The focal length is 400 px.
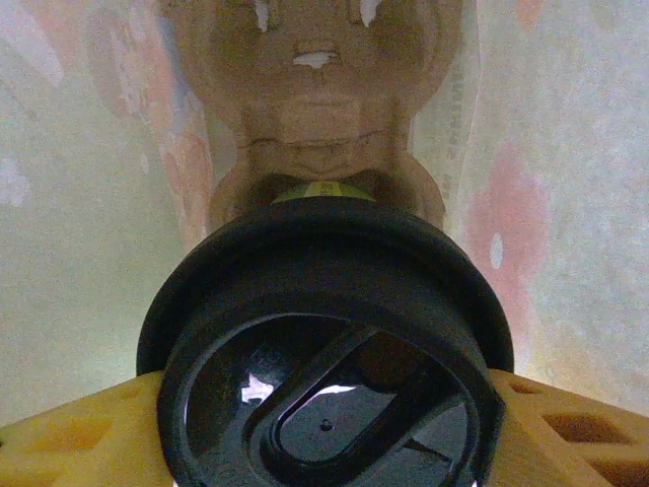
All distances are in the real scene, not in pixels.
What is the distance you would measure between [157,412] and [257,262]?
0.119 ft

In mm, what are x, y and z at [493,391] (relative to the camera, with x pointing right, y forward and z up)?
(33, 75, -28)

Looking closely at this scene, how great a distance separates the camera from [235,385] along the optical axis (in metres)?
0.080

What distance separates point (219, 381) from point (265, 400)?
0.035ft

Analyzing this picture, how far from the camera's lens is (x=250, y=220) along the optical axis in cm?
8.0

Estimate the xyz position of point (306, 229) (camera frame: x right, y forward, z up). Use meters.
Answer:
(-0.003, 0.079, 0.003)

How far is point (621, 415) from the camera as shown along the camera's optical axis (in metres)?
0.068

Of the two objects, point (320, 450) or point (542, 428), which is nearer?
point (542, 428)

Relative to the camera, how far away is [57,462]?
58mm

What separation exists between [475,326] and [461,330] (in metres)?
0.015

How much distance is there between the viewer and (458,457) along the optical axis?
79 mm

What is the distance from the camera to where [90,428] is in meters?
0.070

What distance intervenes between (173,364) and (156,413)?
1.6cm

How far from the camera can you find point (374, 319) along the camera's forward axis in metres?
0.065

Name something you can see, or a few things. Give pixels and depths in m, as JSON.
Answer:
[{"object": "takeout coffee", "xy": [325, 346], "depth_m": 0.078}]

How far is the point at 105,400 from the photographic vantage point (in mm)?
76
